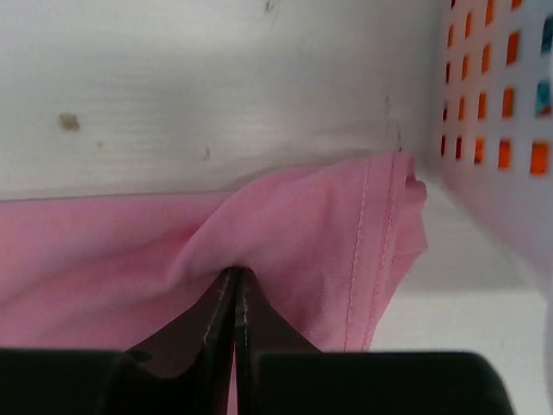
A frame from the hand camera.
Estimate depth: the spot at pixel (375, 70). 147 millimetres
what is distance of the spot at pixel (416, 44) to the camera 148 millimetres
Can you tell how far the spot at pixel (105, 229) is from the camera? 139 millimetres
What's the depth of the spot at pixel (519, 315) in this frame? 177 millimetres
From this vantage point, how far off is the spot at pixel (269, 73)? 141 millimetres
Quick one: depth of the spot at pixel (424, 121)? 153 millimetres
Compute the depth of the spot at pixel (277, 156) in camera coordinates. 146 millimetres
